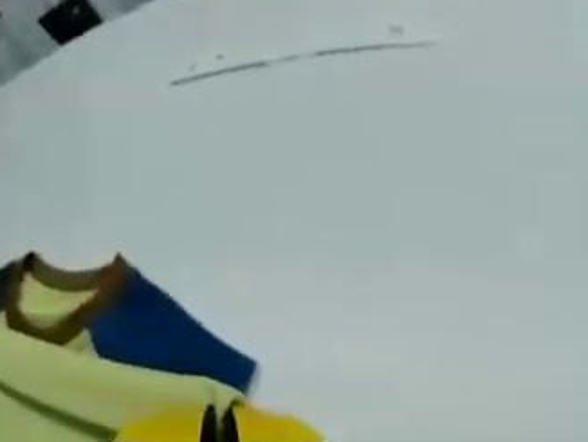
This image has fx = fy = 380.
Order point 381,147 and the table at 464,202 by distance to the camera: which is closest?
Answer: The table at 464,202
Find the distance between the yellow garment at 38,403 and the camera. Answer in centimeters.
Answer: 16.4 cm
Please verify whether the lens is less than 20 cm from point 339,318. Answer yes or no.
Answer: Yes
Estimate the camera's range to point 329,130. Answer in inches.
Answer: 10.1 in
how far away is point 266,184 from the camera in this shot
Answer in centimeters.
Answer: 23.9 cm
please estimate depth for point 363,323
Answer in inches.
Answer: 6.3 in
